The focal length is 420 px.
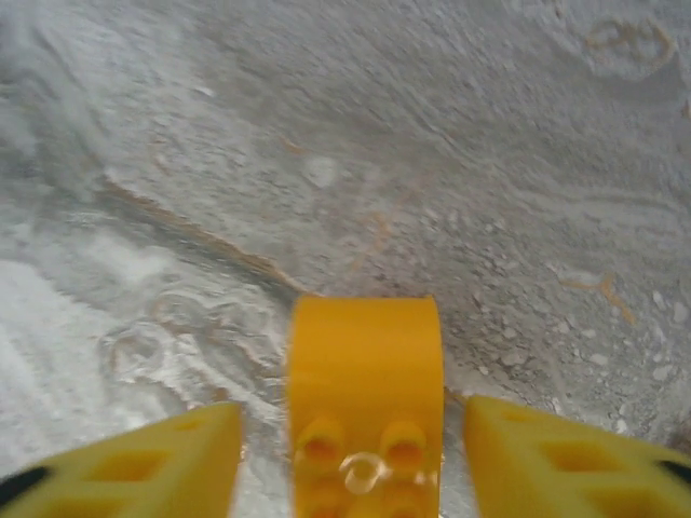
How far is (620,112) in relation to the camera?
11.6 centimetres

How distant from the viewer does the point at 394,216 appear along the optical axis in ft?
0.433

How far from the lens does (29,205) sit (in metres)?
0.169

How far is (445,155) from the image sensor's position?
0.128 m

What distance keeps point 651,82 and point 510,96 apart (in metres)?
0.037

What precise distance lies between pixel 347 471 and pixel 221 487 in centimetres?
2.5

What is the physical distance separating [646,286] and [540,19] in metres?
0.082

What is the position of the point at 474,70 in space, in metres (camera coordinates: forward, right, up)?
(0.126, 0.038, 0.057)

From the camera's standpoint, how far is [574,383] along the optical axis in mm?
118

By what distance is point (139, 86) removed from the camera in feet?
0.512

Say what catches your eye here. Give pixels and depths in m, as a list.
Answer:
- single orange brick (365, 389): 0.085 m

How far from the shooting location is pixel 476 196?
4.95 inches

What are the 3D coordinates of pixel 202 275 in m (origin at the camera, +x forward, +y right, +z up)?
(0.148, -0.051, -0.006)

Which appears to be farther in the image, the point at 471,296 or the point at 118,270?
the point at 118,270

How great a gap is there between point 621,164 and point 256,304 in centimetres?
11.8

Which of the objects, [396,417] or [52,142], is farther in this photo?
[52,142]

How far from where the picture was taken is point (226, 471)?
0.081 meters

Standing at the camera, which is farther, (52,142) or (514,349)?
(52,142)
